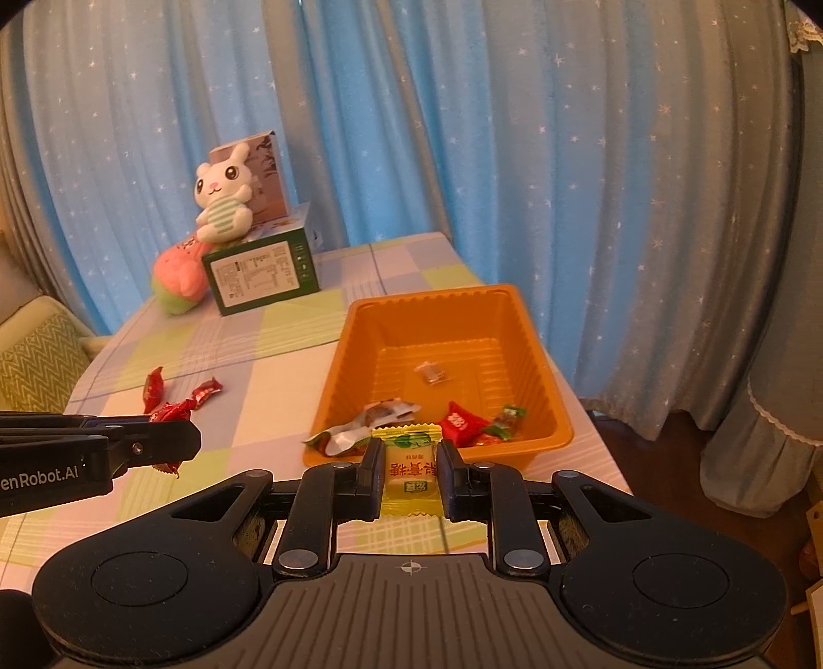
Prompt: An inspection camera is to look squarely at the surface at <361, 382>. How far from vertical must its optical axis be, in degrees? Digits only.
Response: 73

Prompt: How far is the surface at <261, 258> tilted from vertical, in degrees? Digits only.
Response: 5

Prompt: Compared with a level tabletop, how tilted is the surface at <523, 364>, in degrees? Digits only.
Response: 77

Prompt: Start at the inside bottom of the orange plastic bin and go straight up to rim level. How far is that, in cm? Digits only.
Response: 6.8

